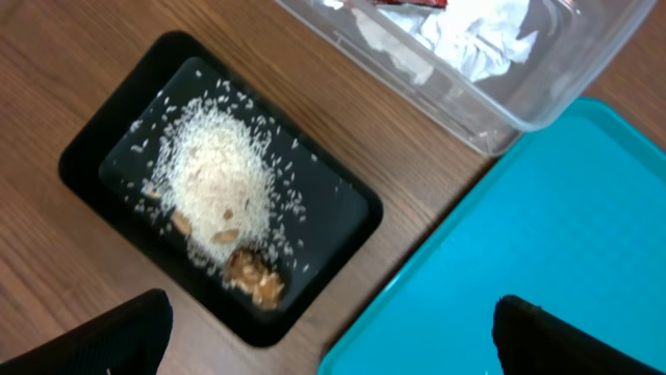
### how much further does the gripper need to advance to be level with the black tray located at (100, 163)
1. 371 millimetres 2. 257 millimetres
2

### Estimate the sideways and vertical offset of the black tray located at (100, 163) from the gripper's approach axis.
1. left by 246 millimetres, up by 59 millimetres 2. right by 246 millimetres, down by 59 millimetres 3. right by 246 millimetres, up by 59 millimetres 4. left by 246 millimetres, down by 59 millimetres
4

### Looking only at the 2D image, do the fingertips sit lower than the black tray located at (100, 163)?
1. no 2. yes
2

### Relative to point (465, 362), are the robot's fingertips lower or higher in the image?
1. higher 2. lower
1

